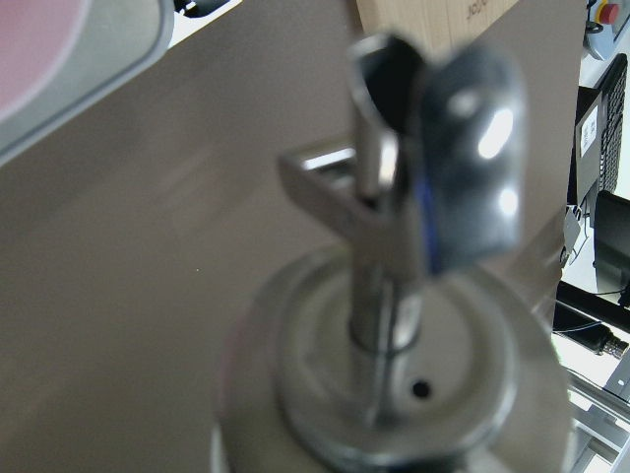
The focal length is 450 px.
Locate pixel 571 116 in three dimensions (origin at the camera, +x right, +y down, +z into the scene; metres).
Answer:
(0.327, -0.151, 0.581)

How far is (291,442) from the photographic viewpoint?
131mm

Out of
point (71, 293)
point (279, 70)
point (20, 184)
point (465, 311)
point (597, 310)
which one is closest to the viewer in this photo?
point (465, 311)

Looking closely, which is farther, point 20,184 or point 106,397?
point 106,397

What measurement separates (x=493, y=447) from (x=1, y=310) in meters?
0.218

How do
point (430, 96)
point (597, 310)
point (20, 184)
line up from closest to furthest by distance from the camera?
1. point (430, 96)
2. point (20, 184)
3. point (597, 310)

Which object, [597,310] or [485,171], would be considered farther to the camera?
[597,310]

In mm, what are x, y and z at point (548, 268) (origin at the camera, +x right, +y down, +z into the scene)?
(401, 58, 784)

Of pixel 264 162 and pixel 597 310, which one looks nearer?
pixel 264 162

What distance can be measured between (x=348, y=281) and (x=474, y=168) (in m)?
0.073

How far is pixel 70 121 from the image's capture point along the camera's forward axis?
202 mm

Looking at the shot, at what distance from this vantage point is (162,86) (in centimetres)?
22.3

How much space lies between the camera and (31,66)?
0.084 metres

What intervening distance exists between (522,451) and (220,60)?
0.216m

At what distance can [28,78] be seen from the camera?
83 mm

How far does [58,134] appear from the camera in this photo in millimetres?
201

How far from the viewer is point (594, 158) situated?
2.725ft

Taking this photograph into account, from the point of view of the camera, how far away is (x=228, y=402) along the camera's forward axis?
0.487 ft

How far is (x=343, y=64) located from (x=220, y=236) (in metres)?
0.135

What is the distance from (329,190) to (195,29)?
0.128 meters

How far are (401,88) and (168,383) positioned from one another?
0.899 feet

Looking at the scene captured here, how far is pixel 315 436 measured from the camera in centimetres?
13.0

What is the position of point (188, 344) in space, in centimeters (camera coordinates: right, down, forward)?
(-8.5, 7.3, 30.2)
